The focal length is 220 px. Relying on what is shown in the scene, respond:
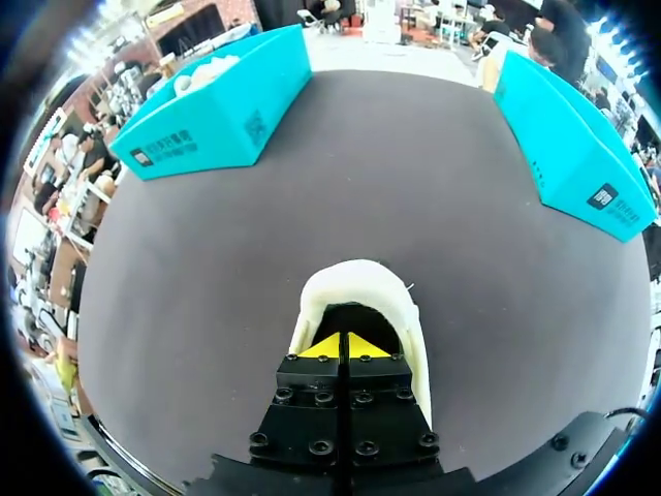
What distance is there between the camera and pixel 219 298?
0.206 meters

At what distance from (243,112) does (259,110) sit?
0.039 metres

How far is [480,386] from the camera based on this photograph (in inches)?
5.84

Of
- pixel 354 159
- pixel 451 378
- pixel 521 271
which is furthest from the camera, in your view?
pixel 354 159

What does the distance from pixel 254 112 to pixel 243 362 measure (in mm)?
301

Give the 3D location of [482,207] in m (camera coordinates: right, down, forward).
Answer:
(0.160, -0.055, 0.213)

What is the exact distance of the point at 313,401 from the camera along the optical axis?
0.213 feet

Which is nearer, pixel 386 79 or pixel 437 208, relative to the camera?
pixel 437 208

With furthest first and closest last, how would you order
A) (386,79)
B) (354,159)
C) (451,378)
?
(386,79) > (354,159) > (451,378)

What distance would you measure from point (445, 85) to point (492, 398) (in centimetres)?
53.2

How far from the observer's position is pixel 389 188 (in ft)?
0.758

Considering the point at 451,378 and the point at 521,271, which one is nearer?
the point at 451,378

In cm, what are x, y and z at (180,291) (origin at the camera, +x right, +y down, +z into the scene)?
(-20.7, 4.7, 21.3)

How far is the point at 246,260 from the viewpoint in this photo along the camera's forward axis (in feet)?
0.714

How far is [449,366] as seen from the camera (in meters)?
0.161

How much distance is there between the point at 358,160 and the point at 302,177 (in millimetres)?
72

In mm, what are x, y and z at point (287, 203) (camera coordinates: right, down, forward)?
(-66, -58, 238)

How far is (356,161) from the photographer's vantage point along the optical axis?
9.83 inches

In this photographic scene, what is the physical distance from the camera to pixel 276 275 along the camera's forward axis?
0.208 m

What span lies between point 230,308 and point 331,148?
22.9cm

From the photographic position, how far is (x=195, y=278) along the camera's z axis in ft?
0.712

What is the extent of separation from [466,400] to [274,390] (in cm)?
18.1
